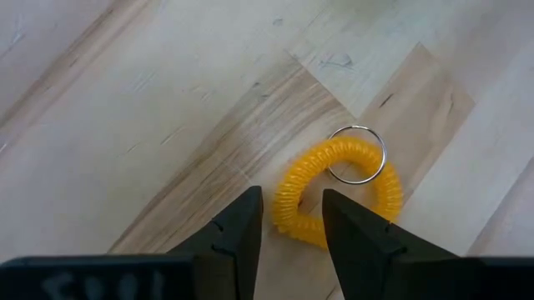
how far is the orange spring keychain at <342, 148> away from the gripper tips
A. 41 mm B. 58 mm C. 29 mm
C
